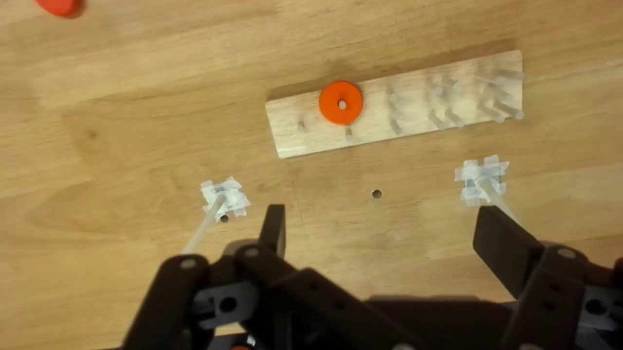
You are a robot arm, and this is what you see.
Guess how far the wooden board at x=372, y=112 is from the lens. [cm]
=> 31.5 cm
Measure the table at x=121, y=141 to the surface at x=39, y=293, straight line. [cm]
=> 24.0 cm
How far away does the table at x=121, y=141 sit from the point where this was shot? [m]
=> 0.351 m
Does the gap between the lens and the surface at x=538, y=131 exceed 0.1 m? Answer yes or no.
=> yes
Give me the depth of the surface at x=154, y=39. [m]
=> 0.313 m
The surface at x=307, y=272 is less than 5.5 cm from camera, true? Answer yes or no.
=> no
